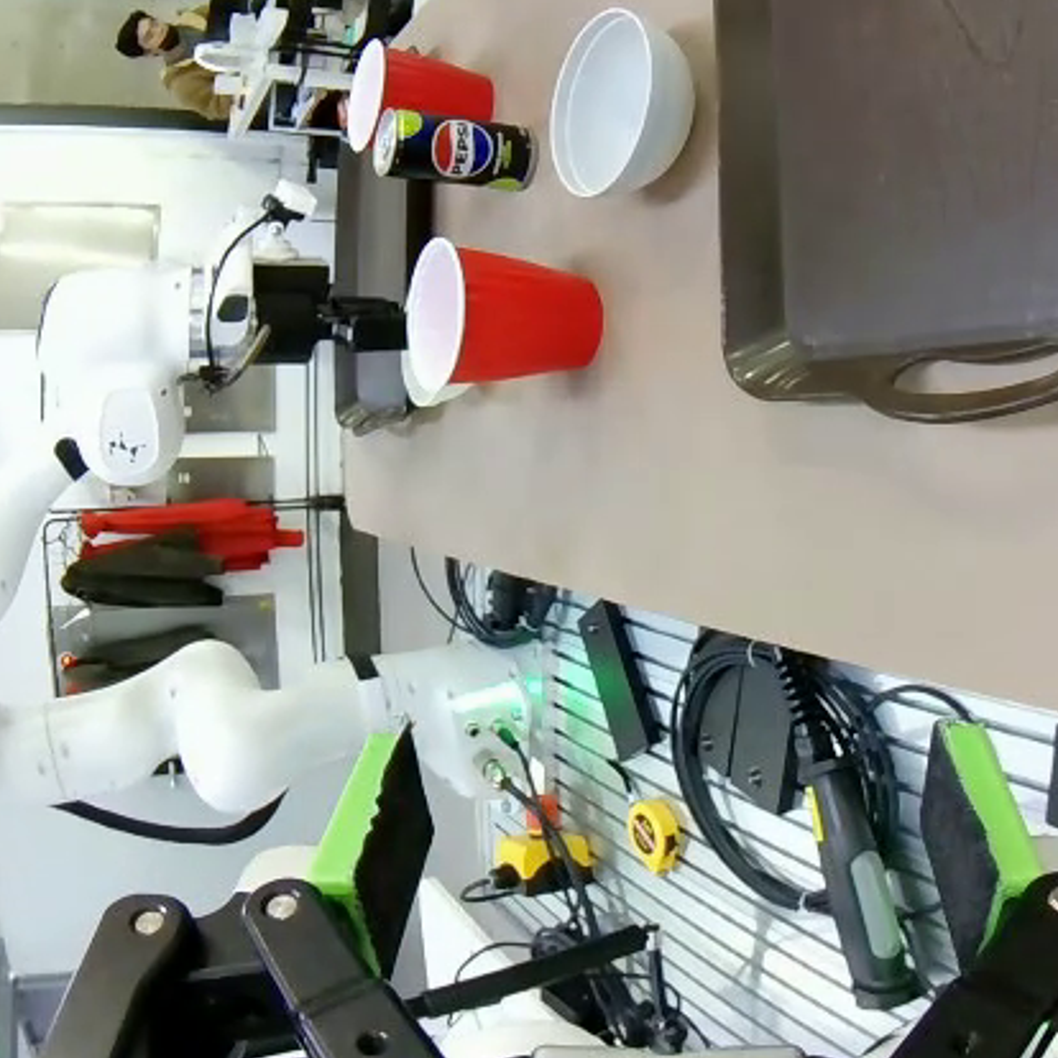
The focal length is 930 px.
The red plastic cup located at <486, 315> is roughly 7.8 cm across.
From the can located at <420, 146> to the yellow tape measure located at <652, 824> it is 60.5 cm.
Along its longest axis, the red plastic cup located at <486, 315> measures 13.1 cm.
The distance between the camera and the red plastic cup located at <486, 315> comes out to 54.4 cm.
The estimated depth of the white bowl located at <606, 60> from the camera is 53.2 cm.
